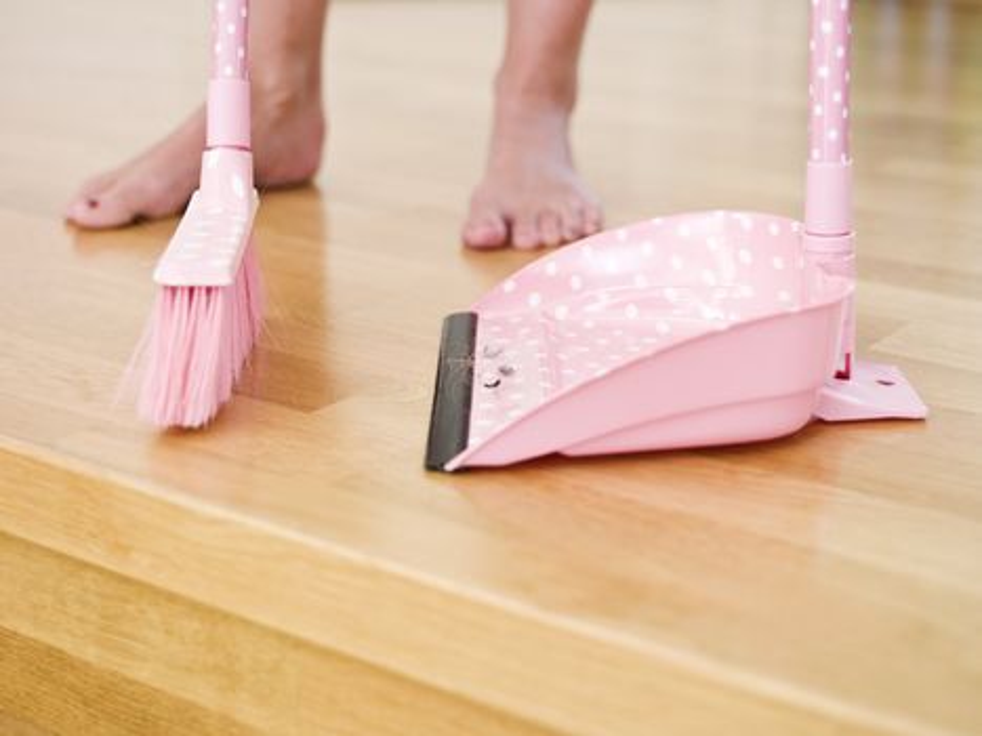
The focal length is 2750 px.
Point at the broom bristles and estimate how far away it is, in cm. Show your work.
Location: (198, 348)
Edge pixels: (154, 423), (253, 249)
Size in the image = √((253 - 154)² + (423 - 249)²) = 200 px
True size ≈ 13.3 cm
Depth = focal length × true size / size in the image = 2750 × 13.3 / 200 = 182.9 cm
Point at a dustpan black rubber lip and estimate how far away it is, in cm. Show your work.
Location: (453, 392)
Edge pixels: (442, 469), (463, 312)
Size in the image = √((463 - 442)² + (469 - 312)²) = 158 px
True size ≈ 10.9 cm
Depth = focal length × true size / size in the image = 2750 × 10.9 / 158 = 189.7 cm
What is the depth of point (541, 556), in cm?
167.5
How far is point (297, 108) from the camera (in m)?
2.570
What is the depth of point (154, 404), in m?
1.823
